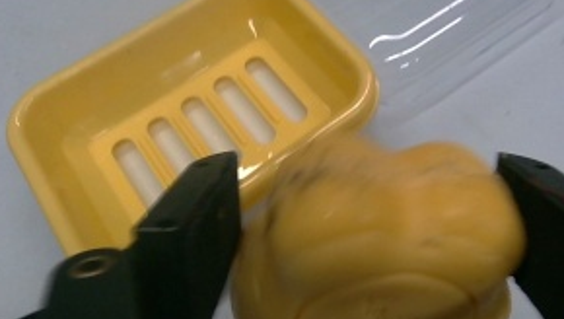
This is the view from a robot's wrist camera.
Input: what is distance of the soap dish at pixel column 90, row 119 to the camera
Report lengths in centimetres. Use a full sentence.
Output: The range from the camera to the soap dish at pixel column 90, row 119 is 19.1cm.
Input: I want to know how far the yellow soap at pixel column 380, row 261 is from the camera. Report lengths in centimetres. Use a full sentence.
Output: Along the camera's viewing axis, the yellow soap at pixel column 380, row 261 is 7.1cm out.
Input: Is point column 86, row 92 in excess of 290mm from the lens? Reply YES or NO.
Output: NO
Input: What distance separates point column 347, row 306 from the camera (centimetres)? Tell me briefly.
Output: Point column 347, row 306 is at a depth of 7.5cm.
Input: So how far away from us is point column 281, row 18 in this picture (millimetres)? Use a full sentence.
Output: Seen from the camera, point column 281, row 18 lies at a depth of 192mm.
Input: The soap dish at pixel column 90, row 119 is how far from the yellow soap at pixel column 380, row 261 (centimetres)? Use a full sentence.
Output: In the real scene, the yellow soap at pixel column 380, row 261 and the soap dish at pixel column 90, row 119 are separated by 15.9cm, point to point.
